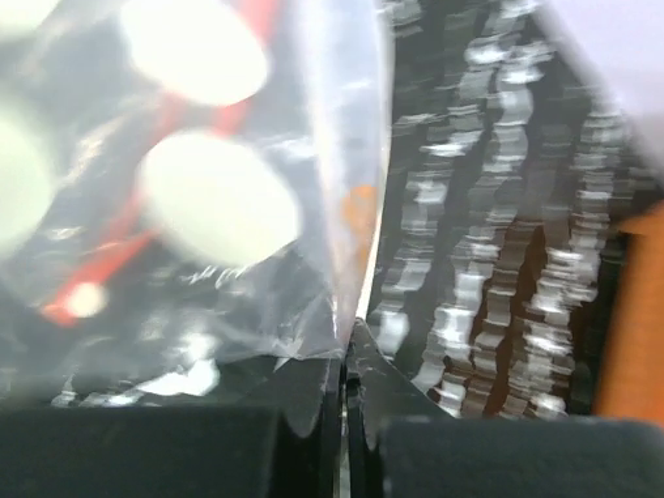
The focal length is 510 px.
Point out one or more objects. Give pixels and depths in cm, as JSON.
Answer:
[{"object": "bag", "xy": [207, 194], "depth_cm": 27.1}]

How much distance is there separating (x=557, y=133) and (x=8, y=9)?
16.60 inches

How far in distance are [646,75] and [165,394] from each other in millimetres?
509

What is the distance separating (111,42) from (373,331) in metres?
0.212

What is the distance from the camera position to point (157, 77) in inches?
10.32

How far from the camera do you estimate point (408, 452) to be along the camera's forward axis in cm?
3.3

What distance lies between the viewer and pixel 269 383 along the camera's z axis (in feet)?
0.308

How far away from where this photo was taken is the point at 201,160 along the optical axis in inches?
10.68

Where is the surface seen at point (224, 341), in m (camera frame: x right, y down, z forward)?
(-0.056, 0.048, 0.265)

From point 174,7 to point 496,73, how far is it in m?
0.267

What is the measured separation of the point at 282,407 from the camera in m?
0.081

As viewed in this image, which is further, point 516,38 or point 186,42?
point 516,38

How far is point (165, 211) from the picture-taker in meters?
0.258

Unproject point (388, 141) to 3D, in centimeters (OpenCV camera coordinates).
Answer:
(3.9, -7.2, 34.6)

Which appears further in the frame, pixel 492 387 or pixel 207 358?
pixel 492 387

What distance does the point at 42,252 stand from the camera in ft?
0.745

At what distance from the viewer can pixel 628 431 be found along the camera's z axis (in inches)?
1.32
